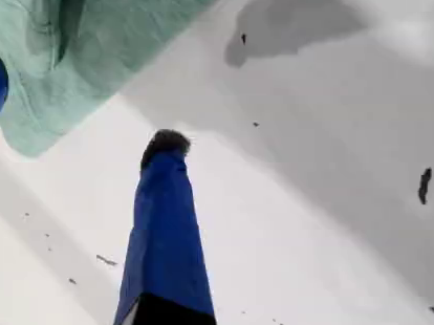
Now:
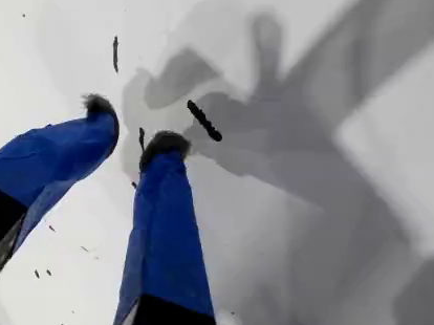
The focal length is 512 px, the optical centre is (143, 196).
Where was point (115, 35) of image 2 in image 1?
[425, 166]
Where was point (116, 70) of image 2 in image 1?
[420, 200]
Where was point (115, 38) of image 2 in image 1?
[425, 169]
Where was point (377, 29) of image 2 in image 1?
out of view
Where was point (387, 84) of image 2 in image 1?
out of view
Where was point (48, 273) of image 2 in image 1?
out of view
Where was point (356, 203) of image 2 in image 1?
out of view
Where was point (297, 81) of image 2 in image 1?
out of view
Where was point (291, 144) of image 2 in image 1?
out of view
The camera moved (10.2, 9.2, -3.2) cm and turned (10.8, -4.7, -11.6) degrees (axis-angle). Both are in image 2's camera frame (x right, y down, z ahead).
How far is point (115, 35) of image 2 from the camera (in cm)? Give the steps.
Match in image 1: (425, 166)
Lens distortion: small
With the camera's turn undone = (425, 166) rotated by (-10.8, 4.7, 11.6) degrees = (478, 329)
Shift in x = 478 - 115 = 363 px
Pixels from centre = 478 - 143 = 335 px
Depth = (focal length * move right - pixels from centre * move ahead) / shift = (512 * 10.2 - 335 * (-3.2)) / 363 = (5222.4 - (-1072)) / 363 = 6294.4 / 363 = 17.3 cm
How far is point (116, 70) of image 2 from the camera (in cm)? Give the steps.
Match in image 1: (420, 200)
Lens distortion: small
With the camera's turn undone = (420, 200) rotated by (-10.8, 4.7, 11.6) degrees = (469, 365)
Shift in x = 469 - 116 = 353 px
Pixels from centre = 469 - 143 = 326 px
Depth = (focal length * move right - pixels from centre * move ahead) / shift = (512 * 10.2 - 326 * (-3.2)) / 353 = (5222.4 - (-1043.2)) / 353 = 6265.6 / 353 = 17.7 cm
